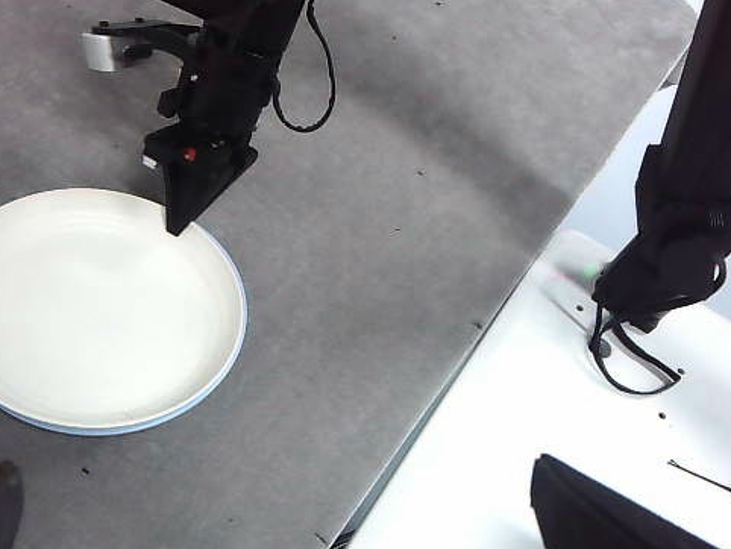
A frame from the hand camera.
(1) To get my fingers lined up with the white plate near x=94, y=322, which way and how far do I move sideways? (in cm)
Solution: Just about 13.5 centimetres left.
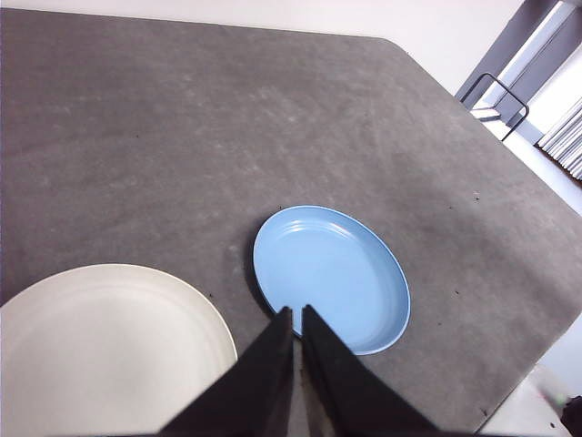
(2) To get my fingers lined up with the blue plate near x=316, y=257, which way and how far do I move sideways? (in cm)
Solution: Just about 2.1 centimetres right.
